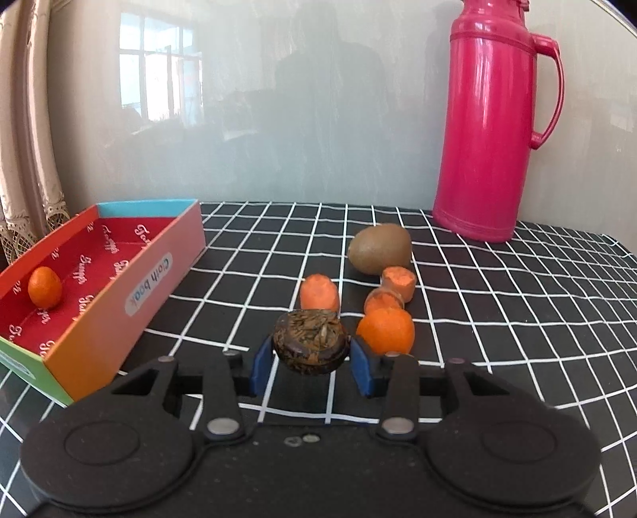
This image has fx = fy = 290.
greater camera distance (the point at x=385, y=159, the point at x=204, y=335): the point at x=385, y=159
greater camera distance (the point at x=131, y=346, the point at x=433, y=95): the point at x=433, y=95
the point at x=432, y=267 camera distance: 30.0 cm
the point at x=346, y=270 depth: 29.3 cm
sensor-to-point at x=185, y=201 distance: 30.3 cm
